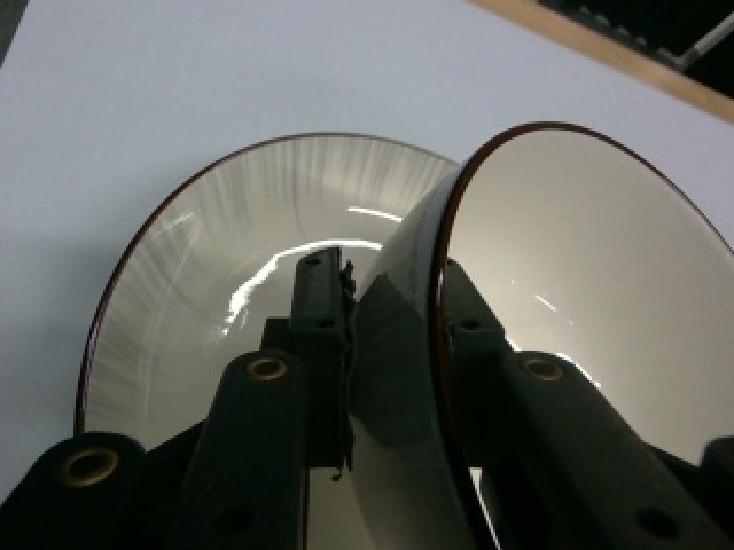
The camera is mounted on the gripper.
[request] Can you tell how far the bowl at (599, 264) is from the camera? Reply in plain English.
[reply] It's roughly 166 mm from the lens.
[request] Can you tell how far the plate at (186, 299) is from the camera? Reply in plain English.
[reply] It's roughly 133 mm from the lens.
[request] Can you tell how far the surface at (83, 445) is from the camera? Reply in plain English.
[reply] It's roughly 58 mm from the lens.
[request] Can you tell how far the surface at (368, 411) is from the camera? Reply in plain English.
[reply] It's roughly 82 mm from the lens.
